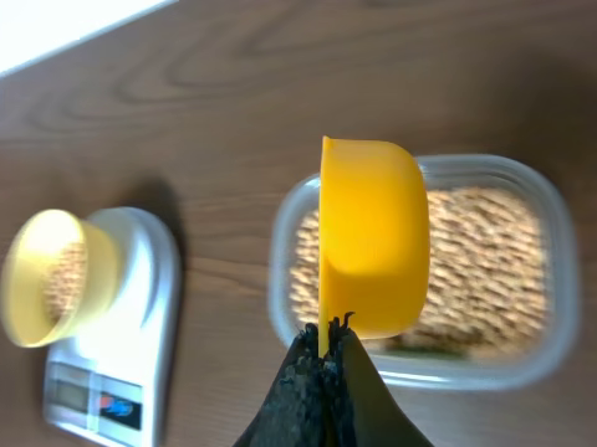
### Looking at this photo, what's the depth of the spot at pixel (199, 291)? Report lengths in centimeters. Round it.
Its depth is about 37 centimeters.

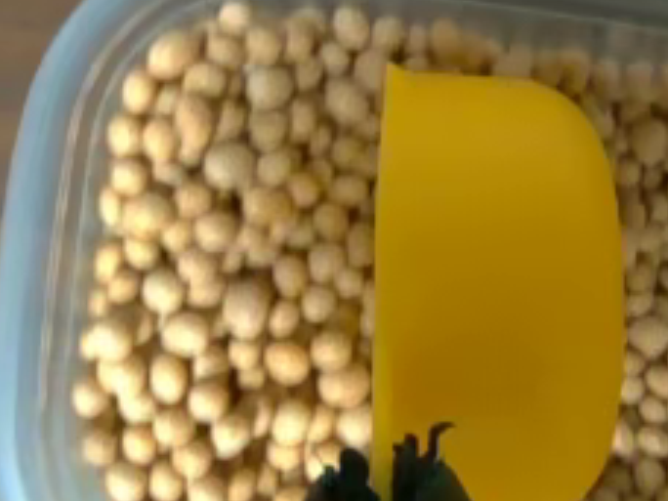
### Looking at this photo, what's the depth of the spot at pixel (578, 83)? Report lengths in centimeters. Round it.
Its depth is about 16 centimeters.

